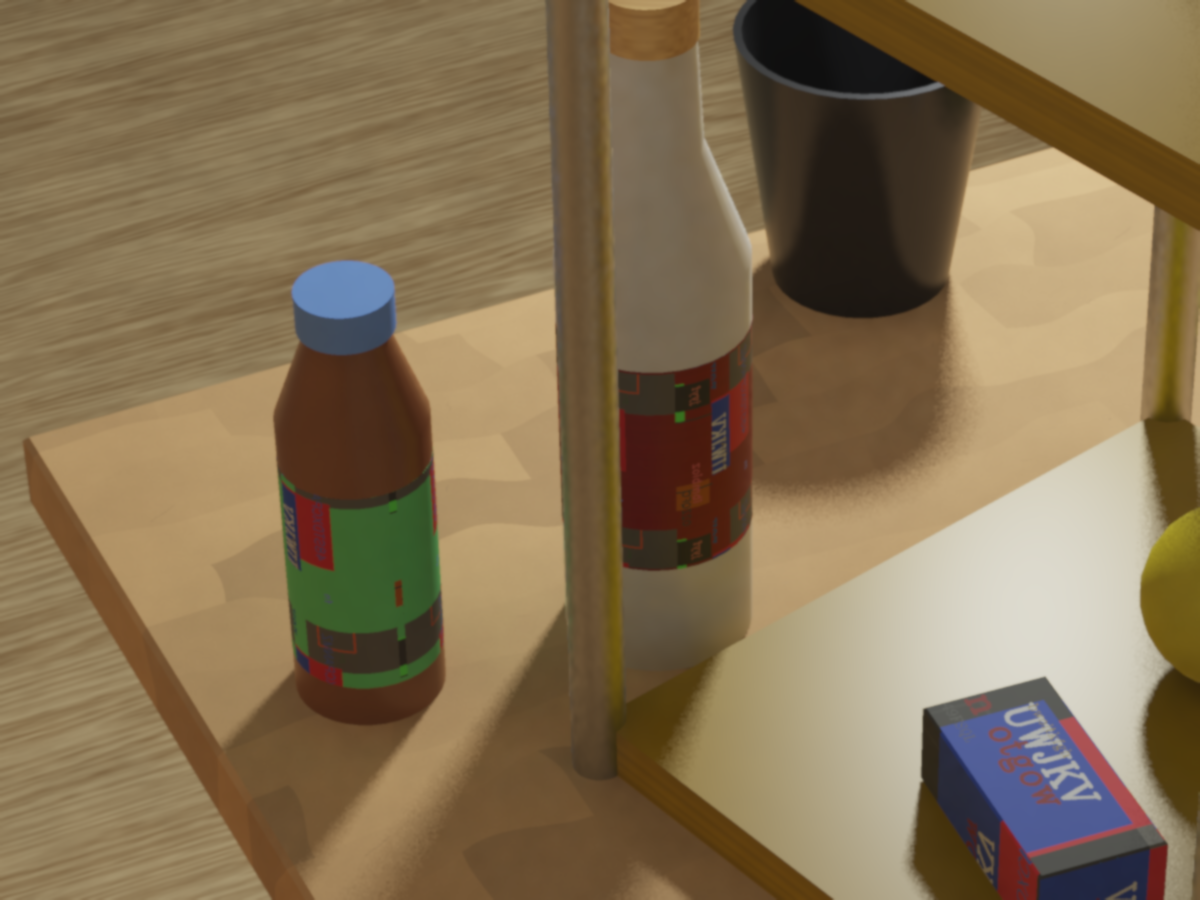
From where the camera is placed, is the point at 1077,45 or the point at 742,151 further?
the point at 742,151

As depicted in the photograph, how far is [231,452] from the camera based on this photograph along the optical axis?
1419 mm

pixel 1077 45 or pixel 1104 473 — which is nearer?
pixel 1077 45

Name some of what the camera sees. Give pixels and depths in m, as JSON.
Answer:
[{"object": "box", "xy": [1039, 799], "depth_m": 1.198}, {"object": "cup", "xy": [851, 163], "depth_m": 1.425}]

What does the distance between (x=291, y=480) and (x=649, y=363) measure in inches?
4.44

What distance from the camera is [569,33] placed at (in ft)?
3.68

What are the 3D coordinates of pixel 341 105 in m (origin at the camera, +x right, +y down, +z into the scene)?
(-0.170, -0.227, 2.768)

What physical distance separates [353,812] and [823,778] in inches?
5.62

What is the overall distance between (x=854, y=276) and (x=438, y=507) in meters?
0.18

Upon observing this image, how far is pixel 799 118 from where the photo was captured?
1.42 meters

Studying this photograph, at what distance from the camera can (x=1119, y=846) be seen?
1.18m

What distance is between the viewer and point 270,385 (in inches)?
57.08

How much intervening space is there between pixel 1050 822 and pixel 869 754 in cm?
8.4

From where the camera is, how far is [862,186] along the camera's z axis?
143.2 centimetres

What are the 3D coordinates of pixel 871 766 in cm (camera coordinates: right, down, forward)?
(8.1, 9.5, 125.4)

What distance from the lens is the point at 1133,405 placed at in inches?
56.25

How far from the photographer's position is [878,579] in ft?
4.35

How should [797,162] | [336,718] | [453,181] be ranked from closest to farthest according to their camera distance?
1. [336,718]
2. [797,162]
3. [453,181]
